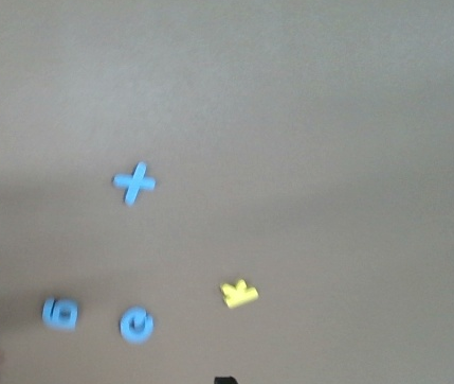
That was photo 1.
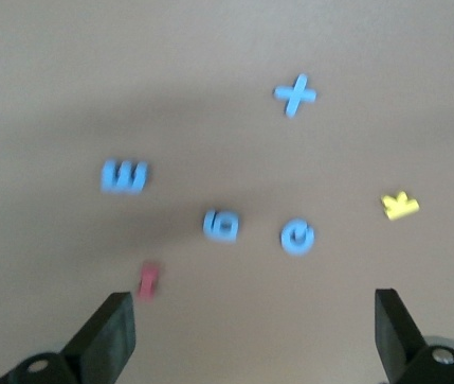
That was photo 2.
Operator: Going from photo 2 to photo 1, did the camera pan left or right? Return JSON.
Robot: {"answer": "right"}
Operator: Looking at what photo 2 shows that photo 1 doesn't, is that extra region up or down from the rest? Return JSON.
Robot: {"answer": "down"}
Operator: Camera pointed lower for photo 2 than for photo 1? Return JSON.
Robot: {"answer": "yes"}
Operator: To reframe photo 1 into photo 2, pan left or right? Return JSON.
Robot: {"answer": "left"}
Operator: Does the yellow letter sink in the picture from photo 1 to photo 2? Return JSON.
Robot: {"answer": "no"}
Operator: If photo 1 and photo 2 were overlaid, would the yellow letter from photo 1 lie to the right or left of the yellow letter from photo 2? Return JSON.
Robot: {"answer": "left"}
